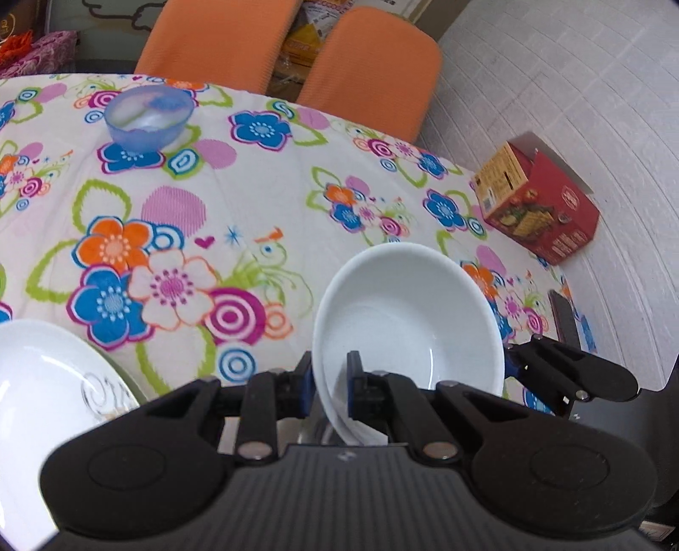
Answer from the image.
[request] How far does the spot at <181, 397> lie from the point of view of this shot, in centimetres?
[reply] around 8.0 cm
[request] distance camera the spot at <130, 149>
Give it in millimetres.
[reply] around 242 mm
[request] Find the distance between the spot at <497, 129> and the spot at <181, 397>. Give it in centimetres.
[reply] around 95.6 cm
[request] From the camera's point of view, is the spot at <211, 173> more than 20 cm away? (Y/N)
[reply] Y
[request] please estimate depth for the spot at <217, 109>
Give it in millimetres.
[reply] around 342 mm
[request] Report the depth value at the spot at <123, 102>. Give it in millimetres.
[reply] around 237 mm
